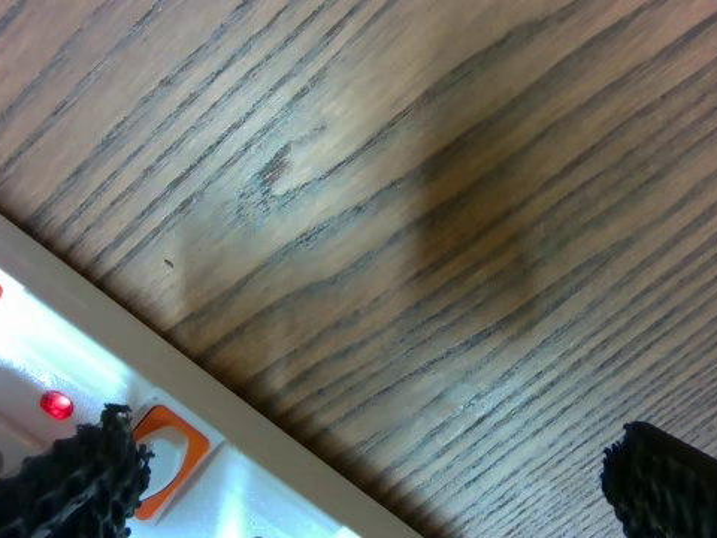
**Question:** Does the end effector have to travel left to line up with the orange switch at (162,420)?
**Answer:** Yes

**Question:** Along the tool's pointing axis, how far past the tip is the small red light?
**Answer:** 0.3 inches

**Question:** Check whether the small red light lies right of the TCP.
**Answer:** No

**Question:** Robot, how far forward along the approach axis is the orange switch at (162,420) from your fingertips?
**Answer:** 0.4 inches

